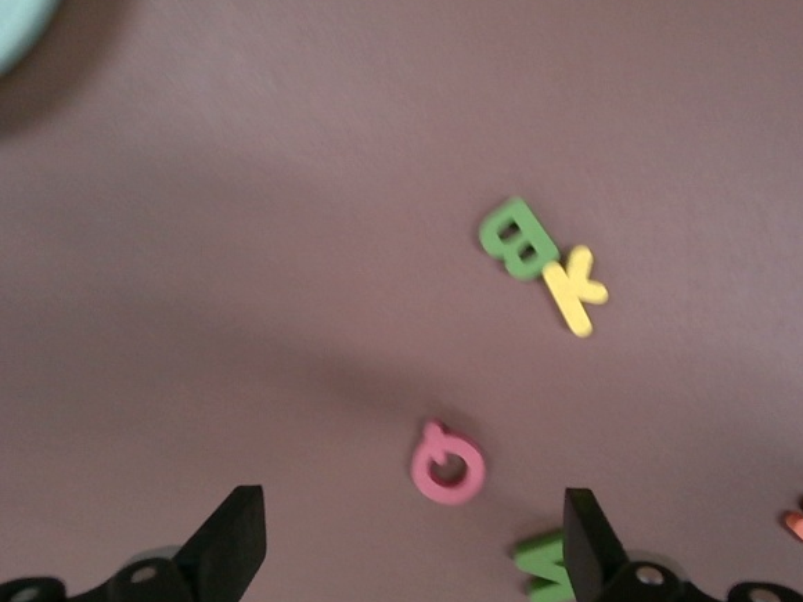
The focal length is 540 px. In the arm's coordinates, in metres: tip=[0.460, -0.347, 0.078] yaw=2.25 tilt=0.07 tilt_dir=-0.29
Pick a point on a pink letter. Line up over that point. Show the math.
Pink letter: at (438, 443)
Spot straight below the gripper: (433, 435)
Gap right in the image ≈ 0.002 m
Gap up in the image ≈ -0.004 m
Image right, in the arm's axes = (cos(yaw), sin(yaw)) = (cos(2.25), sin(2.25)) = (-0.628, 0.778)
Image up, in the arm's axes = (-sin(yaw), cos(yaw)) = (-0.778, -0.628)
Move = gap right · image right + gap up · image up = 0.002 · (-0.628, 0.778) + (-0.004) · (-0.778, -0.628) = (0.002, 0.004) m
New position = tip + move = (0.460, -0.347) + (0.002, 0.004) = (0.462, -0.343) m
Length of the move = √(0.002² + 0.004²) = 0.004 m
Lined up before moving (within 0.02 m)? 0.004 < 0.02, so yes
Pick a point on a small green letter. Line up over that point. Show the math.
Small green letter: at (515, 238)
Spot straight below the gripper: (433, 435)
Gap right in the image ≈ 0.036 m
Gap up in the image ≈ 0.086 m
Image right, in the arm's axes = (cos(yaw), sin(yaw)) = (cos(2.25), sin(2.25)) = (-0.628, 0.778)
Image up, in the arm's axes = (-sin(yaw), cos(yaw)) = (-0.778, -0.628)
Move = gap right · image right + gap up · image up = 0.036 · (-0.628, 0.778) + 0.086 · (-0.778, -0.628) = (-0.090, -0.026) m
New position = tip + move = (0.460, -0.347) + (-0.090, -0.026) = (0.370, -0.373) m
Length of the move = √((-0.090)² + (-0.026)²) = 0.094 m
Lined up before moving (within 0.02 m)? 0.094 ≥ 0.02, so no
